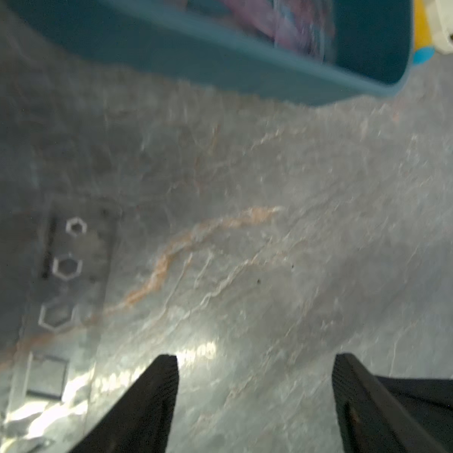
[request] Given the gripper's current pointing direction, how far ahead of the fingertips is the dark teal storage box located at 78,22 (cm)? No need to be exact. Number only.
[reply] 5
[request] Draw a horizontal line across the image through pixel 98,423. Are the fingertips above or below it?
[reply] above
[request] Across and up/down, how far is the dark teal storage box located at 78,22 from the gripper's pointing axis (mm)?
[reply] left by 61, up by 107
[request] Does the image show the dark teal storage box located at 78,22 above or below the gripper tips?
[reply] above
